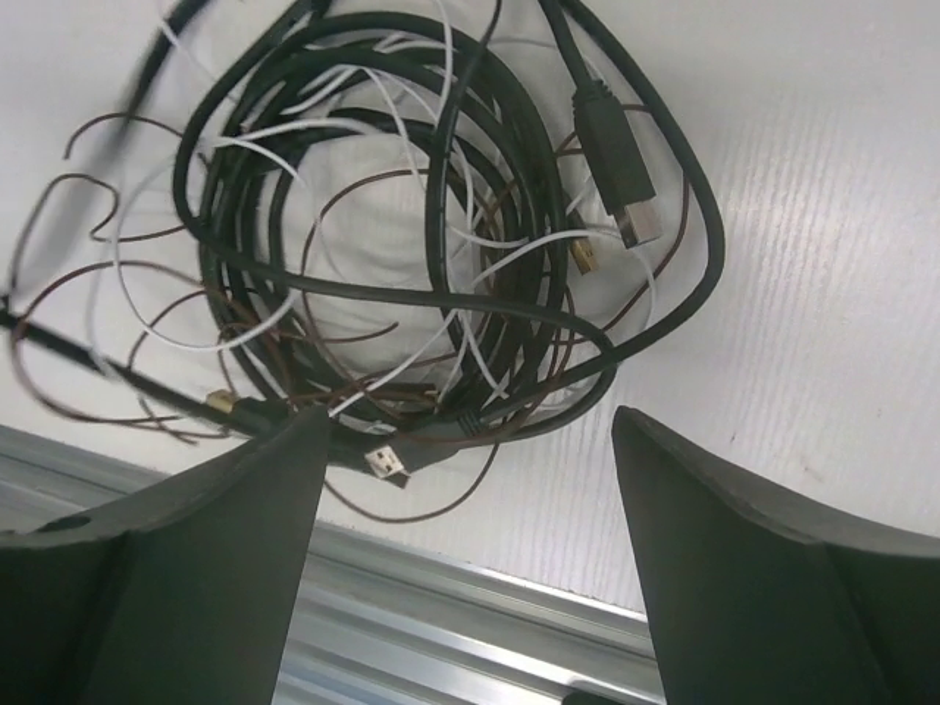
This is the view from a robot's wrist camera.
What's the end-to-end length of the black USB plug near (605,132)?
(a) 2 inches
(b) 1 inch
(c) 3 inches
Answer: (a)
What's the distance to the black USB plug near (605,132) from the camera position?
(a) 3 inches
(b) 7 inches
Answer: (b)
